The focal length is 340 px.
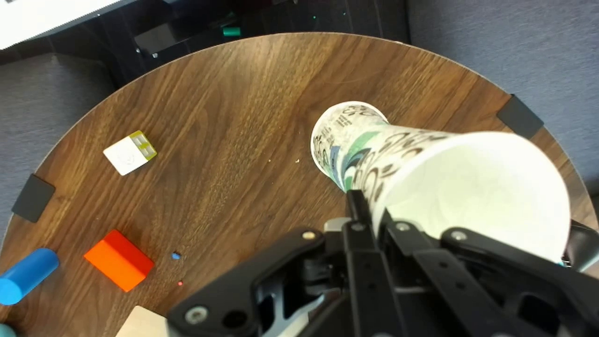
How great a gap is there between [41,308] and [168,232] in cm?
18.3

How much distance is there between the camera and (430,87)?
1.154 feet

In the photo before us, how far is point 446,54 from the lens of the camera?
1.005 meters

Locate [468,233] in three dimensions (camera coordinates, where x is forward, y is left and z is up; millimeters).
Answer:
(121, -59, -22)

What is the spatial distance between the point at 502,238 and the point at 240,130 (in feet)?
0.844

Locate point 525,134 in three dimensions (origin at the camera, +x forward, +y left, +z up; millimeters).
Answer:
(371, -242, 40)

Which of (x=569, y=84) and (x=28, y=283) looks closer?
(x=28, y=283)

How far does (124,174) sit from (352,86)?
255 mm

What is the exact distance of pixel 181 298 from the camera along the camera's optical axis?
41.3cm

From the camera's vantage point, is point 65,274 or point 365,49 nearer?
point 365,49

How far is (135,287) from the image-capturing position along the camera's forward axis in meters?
0.404

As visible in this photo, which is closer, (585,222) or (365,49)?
(365,49)

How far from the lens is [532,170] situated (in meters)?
0.156

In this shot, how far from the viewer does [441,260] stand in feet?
0.330

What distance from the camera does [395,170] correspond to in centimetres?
14.7

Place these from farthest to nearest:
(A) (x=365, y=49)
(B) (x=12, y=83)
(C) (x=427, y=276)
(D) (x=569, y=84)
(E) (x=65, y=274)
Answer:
1. (D) (x=569, y=84)
2. (B) (x=12, y=83)
3. (E) (x=65, y=274)
4. (A) (x=365, y=49)
5. (C) (x=427, y=276)

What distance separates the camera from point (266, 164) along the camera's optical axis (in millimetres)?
370

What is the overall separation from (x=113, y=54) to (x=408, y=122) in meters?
1.267

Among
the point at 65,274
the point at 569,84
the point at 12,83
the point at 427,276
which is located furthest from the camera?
the point at 569,84

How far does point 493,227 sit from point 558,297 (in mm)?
91

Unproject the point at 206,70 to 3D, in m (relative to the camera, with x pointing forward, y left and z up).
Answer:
(0.338, 0.094, 0.099)

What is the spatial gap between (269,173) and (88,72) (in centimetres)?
100.0

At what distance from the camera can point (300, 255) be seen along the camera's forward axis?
11.1cm
